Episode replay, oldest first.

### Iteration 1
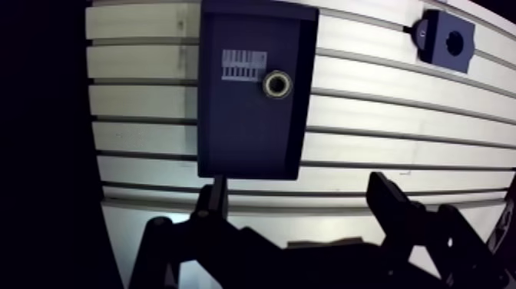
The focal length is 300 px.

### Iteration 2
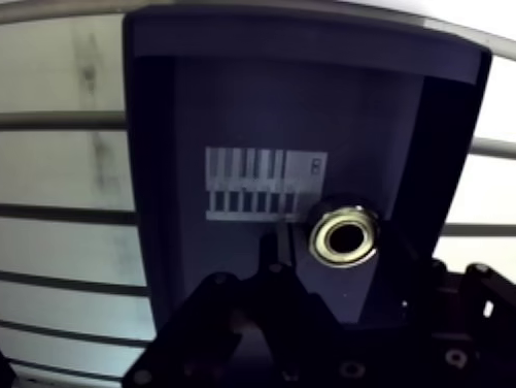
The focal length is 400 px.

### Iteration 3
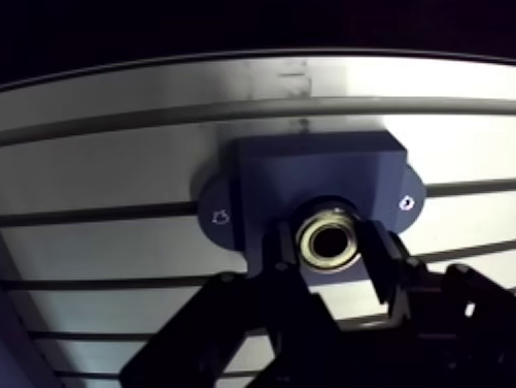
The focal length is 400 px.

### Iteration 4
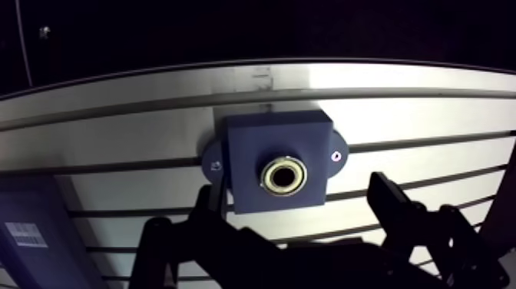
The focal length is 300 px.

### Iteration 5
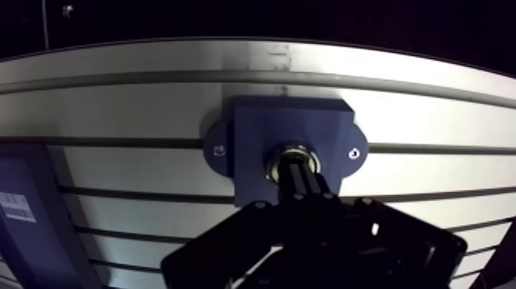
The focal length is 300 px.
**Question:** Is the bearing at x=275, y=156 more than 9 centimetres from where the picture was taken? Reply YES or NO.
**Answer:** YES

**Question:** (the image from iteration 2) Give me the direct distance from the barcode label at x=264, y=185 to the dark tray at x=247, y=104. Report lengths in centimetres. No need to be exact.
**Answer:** ~4 centimetres

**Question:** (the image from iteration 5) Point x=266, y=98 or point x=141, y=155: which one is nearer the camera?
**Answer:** Point x=266, y=98 is closer.

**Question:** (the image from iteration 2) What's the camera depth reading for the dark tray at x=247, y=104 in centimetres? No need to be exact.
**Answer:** Approximately 15 centimetres.

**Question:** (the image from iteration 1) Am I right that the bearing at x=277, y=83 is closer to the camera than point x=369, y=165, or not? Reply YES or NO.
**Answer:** YES

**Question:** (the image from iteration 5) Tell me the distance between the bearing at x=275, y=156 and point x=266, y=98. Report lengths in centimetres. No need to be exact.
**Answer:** I'd say 4 centimetres.

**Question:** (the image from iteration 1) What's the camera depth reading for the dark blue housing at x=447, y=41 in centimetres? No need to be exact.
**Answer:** Roughly 33 centimetres from the viewpoint.

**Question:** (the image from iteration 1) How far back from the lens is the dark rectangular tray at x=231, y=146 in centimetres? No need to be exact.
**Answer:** It's 37 centimetres away.

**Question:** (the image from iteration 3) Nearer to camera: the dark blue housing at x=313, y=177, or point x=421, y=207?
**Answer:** The dark blue housing at x=313, y=177, by the look of it.

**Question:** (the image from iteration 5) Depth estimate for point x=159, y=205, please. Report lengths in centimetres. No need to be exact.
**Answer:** It's 24 centimetres away.

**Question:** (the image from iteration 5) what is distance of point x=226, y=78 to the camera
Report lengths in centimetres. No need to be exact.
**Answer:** 19 centimetres.

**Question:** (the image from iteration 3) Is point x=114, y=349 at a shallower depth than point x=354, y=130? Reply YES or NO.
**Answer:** NO

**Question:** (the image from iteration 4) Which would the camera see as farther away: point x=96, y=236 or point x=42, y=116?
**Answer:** Point x=96, y=236 is the more distant one.

